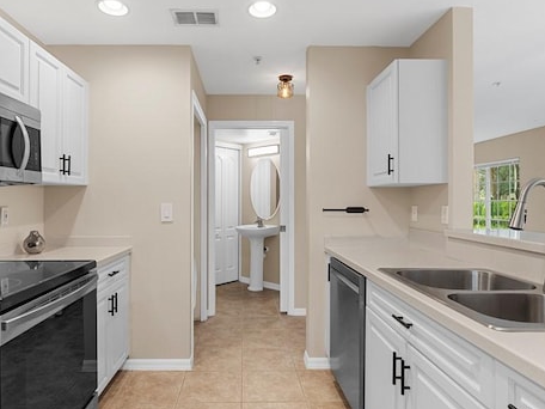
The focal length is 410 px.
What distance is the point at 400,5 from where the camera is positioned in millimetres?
2556

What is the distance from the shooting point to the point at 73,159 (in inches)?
107

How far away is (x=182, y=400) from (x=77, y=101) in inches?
83.3

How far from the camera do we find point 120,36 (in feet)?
9.44

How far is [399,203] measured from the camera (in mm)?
3188

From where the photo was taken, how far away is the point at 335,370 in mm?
2665

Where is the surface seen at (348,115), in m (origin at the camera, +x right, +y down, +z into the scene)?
(0.57, -0.67, 3.17)

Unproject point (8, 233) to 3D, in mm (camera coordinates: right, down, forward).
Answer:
(-1658, 184, 2471)

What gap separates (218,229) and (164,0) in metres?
3.99

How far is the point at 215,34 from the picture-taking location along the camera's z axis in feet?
9.48

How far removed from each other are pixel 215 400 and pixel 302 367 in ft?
2.61

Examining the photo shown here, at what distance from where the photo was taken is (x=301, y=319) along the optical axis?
4327 mm

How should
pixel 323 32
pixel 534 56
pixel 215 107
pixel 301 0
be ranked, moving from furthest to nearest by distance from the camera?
pixel 215 107, pixel 534 56, pixel 323 32, pixel 301 0

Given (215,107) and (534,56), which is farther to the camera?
(215,107)

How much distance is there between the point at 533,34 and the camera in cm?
320

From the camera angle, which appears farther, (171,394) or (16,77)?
(171,394)

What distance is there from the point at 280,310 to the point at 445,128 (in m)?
2.77

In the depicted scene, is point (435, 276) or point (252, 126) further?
point (252, 126)

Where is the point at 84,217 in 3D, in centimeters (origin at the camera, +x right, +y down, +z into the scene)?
(-140, 9, 296)

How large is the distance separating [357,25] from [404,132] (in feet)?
2.62

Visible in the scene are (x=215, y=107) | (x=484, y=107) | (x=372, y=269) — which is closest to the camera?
(x=372, y=269)

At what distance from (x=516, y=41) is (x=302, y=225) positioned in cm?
242

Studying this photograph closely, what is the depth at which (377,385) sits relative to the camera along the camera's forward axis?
1914 mm
